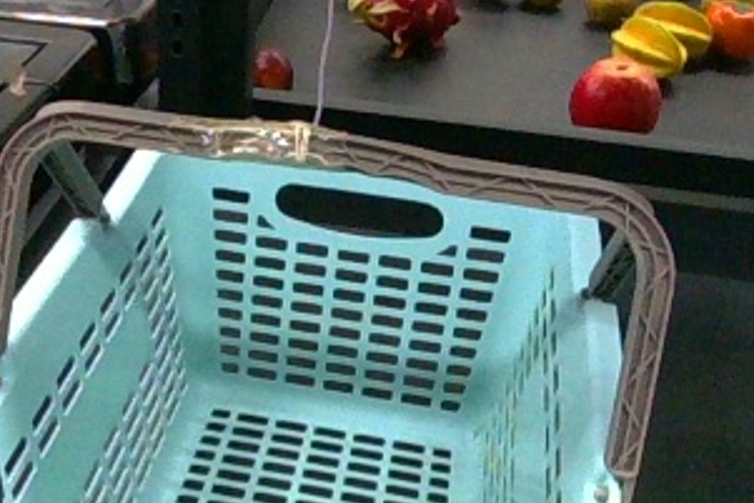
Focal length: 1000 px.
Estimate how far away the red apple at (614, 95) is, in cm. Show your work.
True span ≈ 9.2 cm
Edge pixels: (572, 95), (660, 95)
Span in the image = 660 − 572 = 88 px
Depth = focal length × true span / span in the image = 1000 × 9.2 / 88 = 104.5 cm
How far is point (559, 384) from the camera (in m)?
0.517
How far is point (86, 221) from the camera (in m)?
0.541
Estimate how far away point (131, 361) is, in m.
0.606
